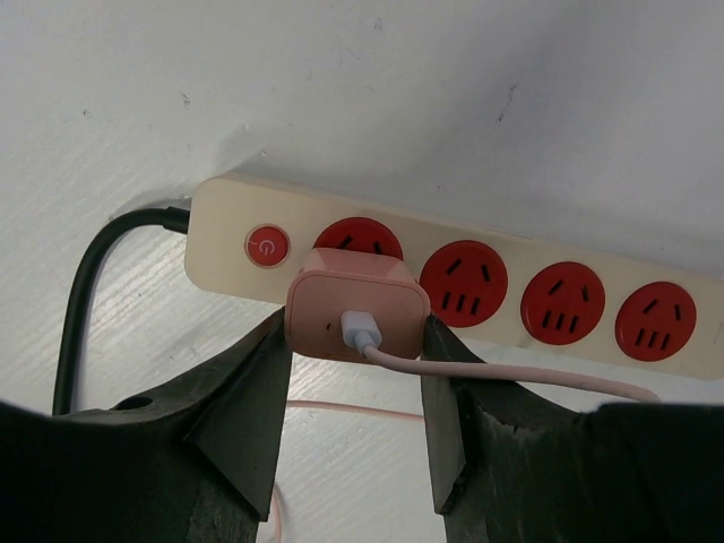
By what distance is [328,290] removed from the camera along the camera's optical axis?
0.128 m

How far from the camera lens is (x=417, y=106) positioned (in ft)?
0.630

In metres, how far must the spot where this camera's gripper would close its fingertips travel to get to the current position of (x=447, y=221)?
0.061

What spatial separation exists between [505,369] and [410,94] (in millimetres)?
136

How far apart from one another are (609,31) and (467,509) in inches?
8.14

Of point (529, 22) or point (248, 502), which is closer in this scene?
point (248, 502)

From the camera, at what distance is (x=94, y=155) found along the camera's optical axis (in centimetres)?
18.5

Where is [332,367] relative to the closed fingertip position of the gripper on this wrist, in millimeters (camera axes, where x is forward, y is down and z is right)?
(69, 29, -14)

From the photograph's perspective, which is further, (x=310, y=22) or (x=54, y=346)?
(x=54, y=346)

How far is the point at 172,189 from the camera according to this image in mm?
191

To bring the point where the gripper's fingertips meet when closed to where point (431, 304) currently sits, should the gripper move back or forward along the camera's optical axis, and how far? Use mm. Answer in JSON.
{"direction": "forward", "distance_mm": 33}

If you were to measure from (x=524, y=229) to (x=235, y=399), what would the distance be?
163mm

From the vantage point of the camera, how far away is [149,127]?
18.4 cm

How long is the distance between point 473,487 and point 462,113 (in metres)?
0.166

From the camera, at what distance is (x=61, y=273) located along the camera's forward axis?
195mm

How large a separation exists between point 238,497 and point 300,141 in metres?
0.143

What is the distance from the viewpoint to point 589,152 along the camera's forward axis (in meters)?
0.203

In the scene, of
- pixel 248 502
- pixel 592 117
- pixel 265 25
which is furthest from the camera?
pixel 592 117

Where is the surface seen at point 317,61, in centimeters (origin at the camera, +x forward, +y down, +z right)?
(18.4, -8.6, -2.2)

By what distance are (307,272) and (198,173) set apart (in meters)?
0.093

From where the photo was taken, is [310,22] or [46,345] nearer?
[310,22]

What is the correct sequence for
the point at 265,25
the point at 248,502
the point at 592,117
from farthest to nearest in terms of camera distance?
1. the point at 592,117
2. the point at 265,25
3. the point at 248,502

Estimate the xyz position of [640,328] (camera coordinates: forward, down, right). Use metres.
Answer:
(0.194, 0.026, 0.119)

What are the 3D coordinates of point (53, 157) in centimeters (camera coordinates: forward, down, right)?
(18.4, -4.7, -13.3)

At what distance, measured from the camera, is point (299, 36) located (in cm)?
18.1

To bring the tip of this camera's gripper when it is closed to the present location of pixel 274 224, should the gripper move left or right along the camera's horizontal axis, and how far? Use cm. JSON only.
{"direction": "left", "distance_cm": 3.1}

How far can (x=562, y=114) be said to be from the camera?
198 millimetres
